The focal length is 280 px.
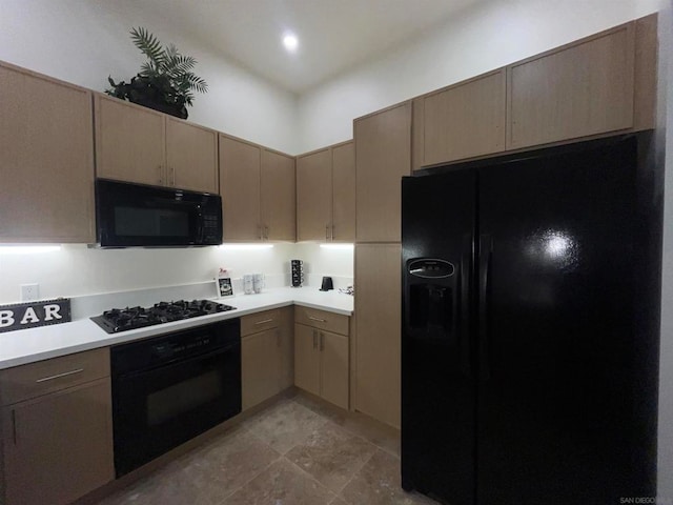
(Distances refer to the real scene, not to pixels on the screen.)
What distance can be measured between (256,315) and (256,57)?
2.39m

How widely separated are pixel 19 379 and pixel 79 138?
127cm

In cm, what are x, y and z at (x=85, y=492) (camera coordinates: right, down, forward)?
(-129, 123, 145)

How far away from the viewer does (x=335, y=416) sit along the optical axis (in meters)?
2.34

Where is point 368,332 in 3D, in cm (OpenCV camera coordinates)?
(23, 58, 204)

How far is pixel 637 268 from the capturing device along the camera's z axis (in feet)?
3.36

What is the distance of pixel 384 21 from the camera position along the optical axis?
2.27 metres

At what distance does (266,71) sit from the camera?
9.46 feet

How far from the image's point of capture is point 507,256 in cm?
125

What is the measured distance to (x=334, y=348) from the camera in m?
2.27

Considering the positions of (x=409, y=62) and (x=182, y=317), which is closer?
(x=182, y=317)

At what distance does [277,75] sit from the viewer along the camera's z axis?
2.96 m

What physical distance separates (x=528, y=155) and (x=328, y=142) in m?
2.07

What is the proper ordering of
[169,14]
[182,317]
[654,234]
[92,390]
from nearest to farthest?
[654,234]
[92,390]
[182,317]
[169,14]

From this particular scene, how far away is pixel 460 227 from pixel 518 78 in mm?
817

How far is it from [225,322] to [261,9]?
2344 millimetres

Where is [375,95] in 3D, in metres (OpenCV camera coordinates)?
(0.38, -1.51, 2.71)

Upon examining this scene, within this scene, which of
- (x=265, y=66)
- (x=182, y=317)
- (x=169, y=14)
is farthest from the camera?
(x=265, y=66)

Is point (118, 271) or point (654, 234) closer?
point (654, 234)

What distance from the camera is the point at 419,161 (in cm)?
178

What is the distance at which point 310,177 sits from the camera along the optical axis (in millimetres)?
2775

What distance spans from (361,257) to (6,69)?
2153mm
